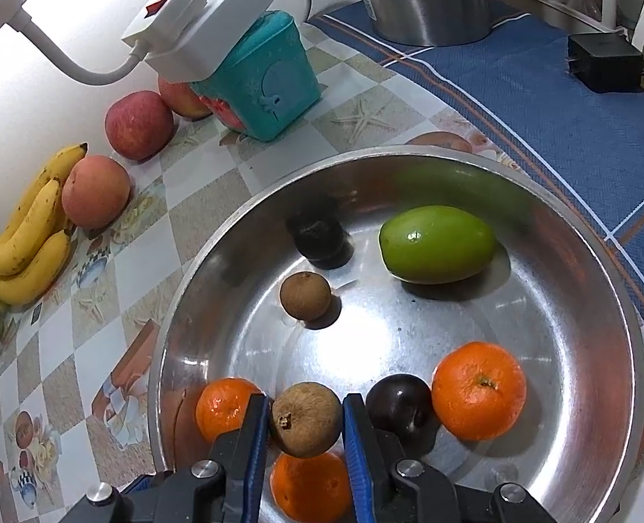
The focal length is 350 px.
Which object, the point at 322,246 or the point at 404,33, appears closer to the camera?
the point at 322,246

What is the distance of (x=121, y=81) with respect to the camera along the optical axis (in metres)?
0.314

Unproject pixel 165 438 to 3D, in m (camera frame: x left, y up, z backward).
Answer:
(0.078, -0.085, -0.142)

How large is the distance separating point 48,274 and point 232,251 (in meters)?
0.253

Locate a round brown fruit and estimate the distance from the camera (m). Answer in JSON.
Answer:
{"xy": [303, 416], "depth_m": 0.104}

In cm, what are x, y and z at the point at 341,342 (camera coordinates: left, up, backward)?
(-1.0, -4.0, -16.8)

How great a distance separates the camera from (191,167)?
10.93 inches

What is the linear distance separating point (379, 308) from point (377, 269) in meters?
0.021

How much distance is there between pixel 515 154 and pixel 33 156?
0.497 m

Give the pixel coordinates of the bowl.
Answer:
(633, 322)

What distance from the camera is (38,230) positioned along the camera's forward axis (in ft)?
0.860

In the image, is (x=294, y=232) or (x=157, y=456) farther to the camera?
(x=294, y=232)

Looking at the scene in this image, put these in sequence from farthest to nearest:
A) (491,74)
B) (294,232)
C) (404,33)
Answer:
(404,33) → (491,74) → (294,232)

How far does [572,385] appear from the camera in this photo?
0.118 m

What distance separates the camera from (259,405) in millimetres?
104

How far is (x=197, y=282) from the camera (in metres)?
0.177

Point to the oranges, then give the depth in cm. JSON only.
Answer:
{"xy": [309, 486], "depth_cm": 11.3}

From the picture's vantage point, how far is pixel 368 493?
0.066 m

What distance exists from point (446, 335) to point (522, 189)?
7.9cm

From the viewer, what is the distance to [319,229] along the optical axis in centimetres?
17.6
